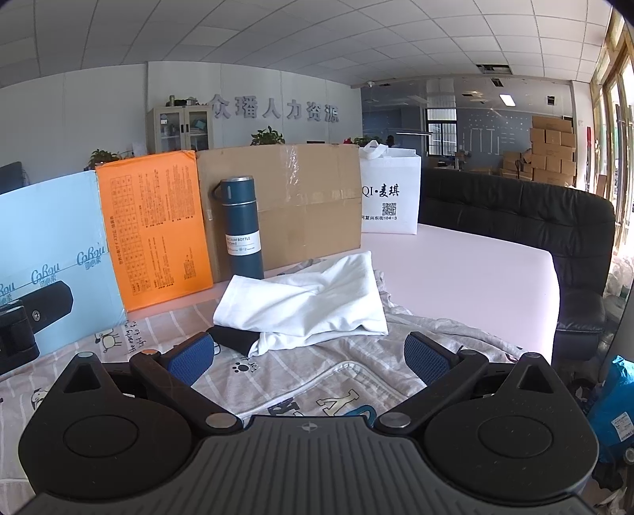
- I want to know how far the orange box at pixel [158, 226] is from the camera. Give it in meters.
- about 0.511 meters
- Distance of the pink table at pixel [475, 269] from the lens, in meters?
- about 0.615 meters
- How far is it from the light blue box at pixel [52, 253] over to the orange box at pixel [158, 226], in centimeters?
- about 22.0 centimeters
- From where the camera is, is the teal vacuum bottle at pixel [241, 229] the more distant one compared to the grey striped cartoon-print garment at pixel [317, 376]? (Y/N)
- Y
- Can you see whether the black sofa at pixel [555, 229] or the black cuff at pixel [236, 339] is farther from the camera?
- the black sofa
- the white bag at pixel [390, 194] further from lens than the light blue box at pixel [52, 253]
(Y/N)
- Y
